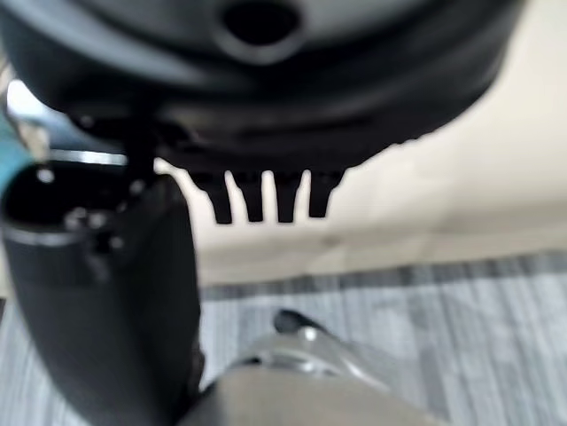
Please identify which of the surface at <12, 183> and the surface at <221, 335> is nearest the camera.
(1) the surface at <221, 335>
(2) the surface at <12, 183>
Answer: (2) the surface at <12, 183>
How far is the surface at <322, 408> from where the picture was taken?
(1) 733 mm
(2) 367 mm
(3) 184 mm
(4) 92 mm
Answer: (4) 92 mm
Measure the surface at <22, 343> to the surface at <221, 335>, straight line.
(1) 707 mm
(2) 340 mm
(3) 1470 mm
(4) 163 mm
Answer: (1) 707 mm
Give me the direct distance from the surface at <435, 167> to the surface at <13, 405>.
(1) 1258 mm
(2) 667 mm
(3) 354 mm
Answer: (1) 1258 mm
From where this photo was taken, how far away is the surface at <22, 343>?
(1) 1630 mm
(2) 228 mm
(3) 846 mm
(4) 439 mm
Answer: (3) 846 mm
Depth estimate for the surface at <214, 41>, please.
(1) 42 mm
(2) 73 mm
Answer: (1) 42 mm
